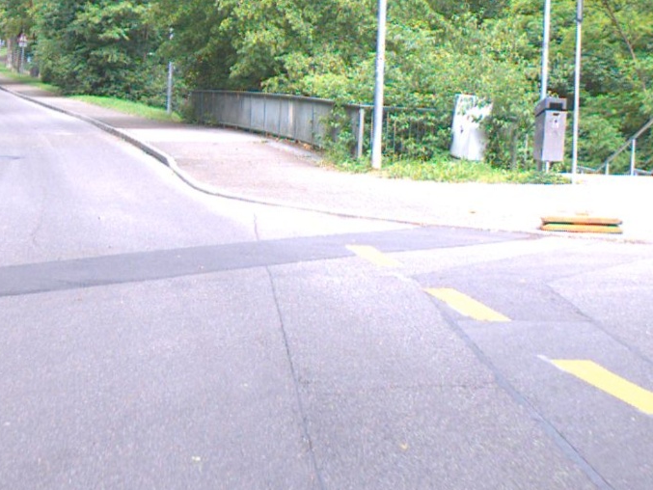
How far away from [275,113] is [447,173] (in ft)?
43.4

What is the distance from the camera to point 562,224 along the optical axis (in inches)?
677

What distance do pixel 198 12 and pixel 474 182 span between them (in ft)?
79.0

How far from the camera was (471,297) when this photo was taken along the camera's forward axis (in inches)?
458

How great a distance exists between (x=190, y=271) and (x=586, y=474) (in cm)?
663

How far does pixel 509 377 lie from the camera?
28.1 feet

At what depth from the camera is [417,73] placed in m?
26.7

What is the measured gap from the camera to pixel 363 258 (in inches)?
551

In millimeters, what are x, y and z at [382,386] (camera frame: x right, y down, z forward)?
(285, 695, 8194)

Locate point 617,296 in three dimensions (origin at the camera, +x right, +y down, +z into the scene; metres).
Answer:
(2.17, 0.36, 11.84)

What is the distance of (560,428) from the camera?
7.32 metres

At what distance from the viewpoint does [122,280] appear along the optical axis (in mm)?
12082

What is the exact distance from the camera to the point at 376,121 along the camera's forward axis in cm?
2672

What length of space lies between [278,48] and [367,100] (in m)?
12.4

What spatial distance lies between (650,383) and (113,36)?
71.5 metres

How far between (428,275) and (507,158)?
40.3 feet

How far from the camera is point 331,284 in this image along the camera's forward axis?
12160 millimetres

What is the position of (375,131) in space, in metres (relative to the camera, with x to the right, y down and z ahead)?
(0.83, -1.84, 26.55)
